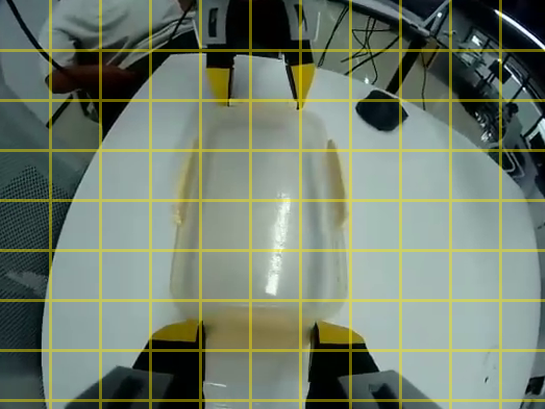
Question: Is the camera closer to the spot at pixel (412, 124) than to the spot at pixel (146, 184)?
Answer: No.

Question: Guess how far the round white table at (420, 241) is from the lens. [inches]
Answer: 8 in.

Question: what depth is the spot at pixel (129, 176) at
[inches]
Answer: 7 in.

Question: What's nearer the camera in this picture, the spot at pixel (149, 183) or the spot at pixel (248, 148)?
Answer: The spot at pixel (149, 183).

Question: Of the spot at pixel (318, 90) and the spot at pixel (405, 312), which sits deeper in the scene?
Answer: The spot at pixel (318, 90).

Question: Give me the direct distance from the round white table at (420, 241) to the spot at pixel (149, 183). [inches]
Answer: 11 in.

